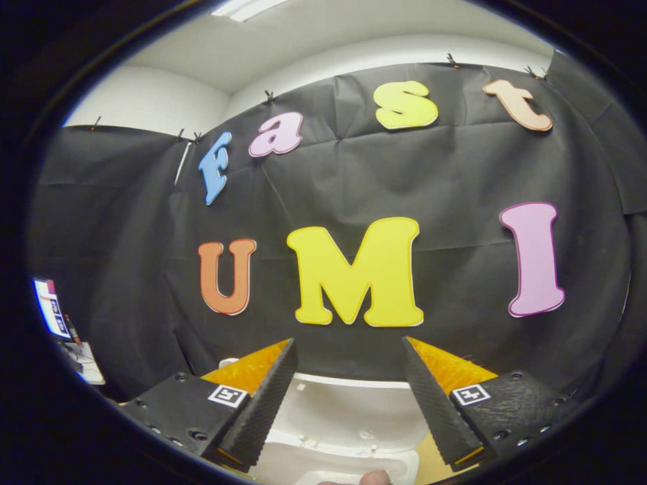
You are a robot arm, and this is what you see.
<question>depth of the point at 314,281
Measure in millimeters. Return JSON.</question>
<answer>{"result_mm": 551}</answer>
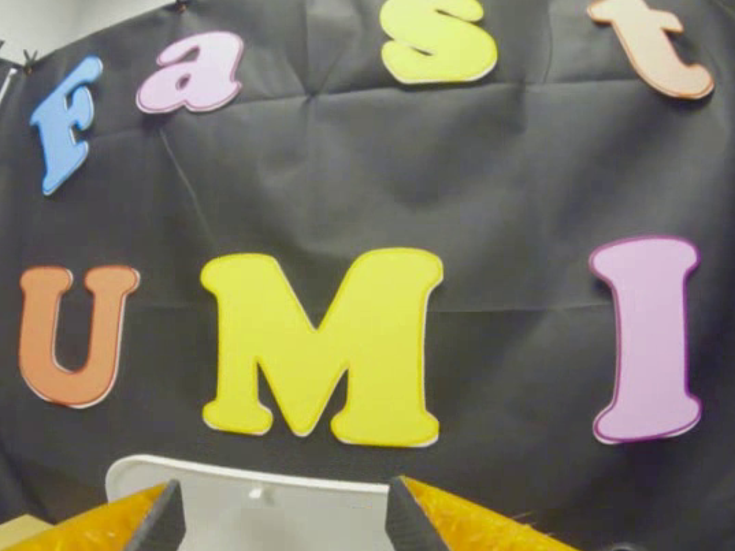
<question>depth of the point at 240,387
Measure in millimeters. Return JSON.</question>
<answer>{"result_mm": 584}</answer>
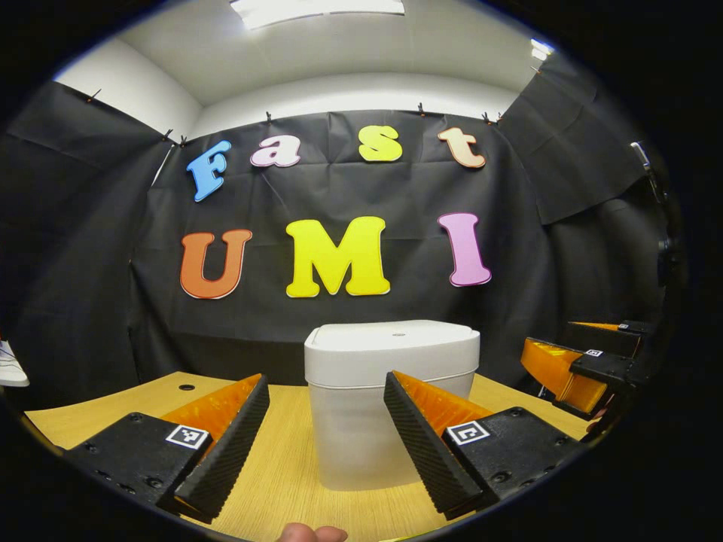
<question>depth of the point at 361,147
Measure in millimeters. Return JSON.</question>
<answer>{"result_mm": 878}</answer>
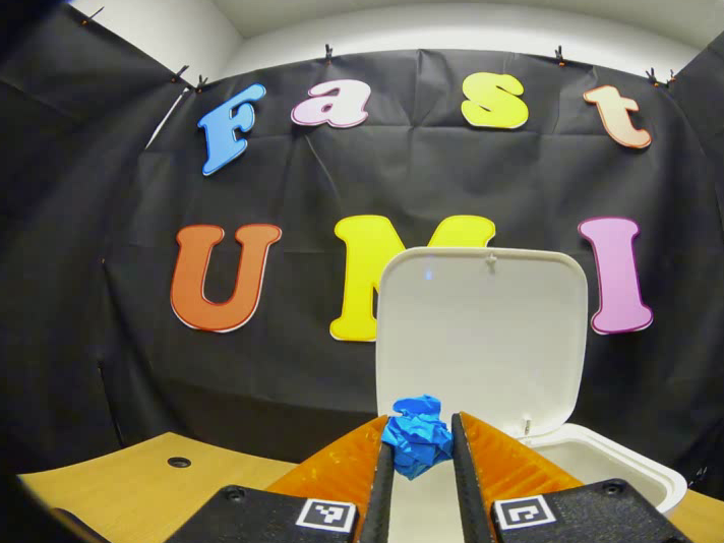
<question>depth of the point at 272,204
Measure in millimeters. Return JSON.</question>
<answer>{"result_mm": 733}</answer>
